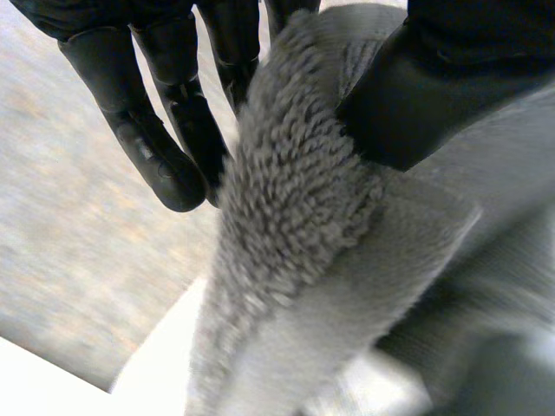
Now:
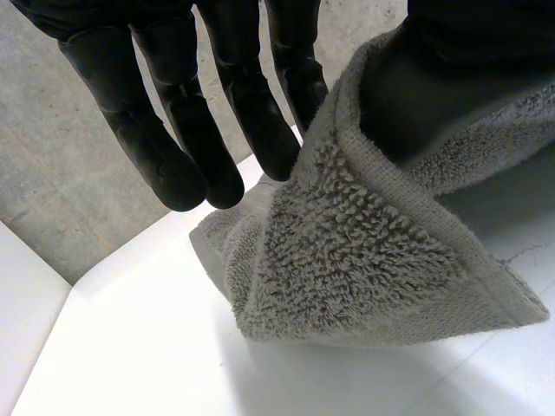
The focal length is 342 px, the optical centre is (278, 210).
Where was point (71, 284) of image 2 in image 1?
[108, 390]
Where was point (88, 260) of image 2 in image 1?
[118, 364]
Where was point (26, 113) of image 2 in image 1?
[31, 250]
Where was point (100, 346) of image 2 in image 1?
out of view
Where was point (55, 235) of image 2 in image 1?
[83, 349]
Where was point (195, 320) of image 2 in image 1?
out of view
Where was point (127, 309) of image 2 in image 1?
out of view
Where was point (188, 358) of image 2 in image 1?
out of view
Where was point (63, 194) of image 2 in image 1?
[81, 311]
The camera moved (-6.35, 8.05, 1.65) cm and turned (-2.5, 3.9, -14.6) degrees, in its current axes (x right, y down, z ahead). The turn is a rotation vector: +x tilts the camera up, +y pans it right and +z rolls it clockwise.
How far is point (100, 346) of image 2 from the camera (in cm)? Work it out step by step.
Match in image 1: out of view, so can't triangulate
Depth ≈ 34.7 cm
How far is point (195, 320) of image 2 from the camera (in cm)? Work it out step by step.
Match in image 1: out of view, so can't triangulate
Depth ≈ 31.0 cm
